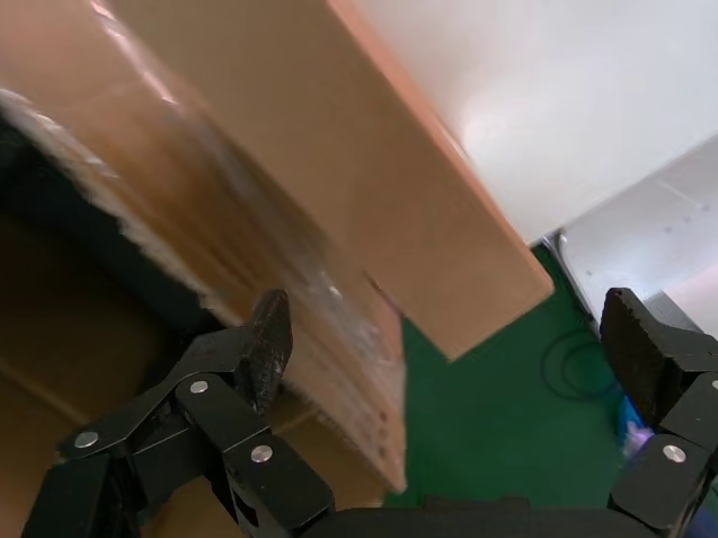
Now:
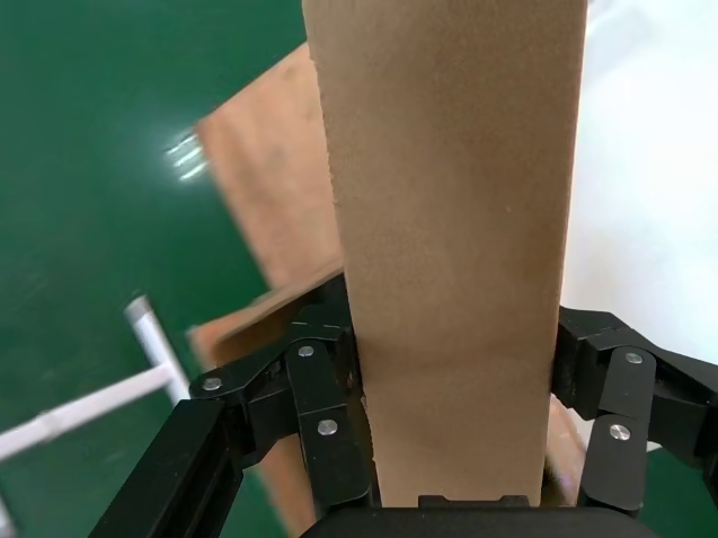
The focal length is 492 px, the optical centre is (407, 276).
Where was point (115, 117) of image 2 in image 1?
out of view
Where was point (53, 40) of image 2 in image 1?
out of view
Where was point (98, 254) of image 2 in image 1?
out of view
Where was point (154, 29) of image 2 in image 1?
out of view
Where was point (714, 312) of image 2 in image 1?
[531, 112]
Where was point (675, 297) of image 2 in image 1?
[480, 97]
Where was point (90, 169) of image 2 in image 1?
out of view
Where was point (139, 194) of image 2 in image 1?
out of view
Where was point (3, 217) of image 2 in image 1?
out of view
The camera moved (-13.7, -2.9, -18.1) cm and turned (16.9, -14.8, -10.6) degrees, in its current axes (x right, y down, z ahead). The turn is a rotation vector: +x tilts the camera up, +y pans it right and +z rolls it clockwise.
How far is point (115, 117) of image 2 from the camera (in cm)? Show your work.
Match in image 1: out of view, so can't triangulate
Depth ≈ 79.7 cm
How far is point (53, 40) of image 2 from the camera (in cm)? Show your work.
Match in image 1: out of view, so can't triangulate
Depth ≈ 77.9 cm
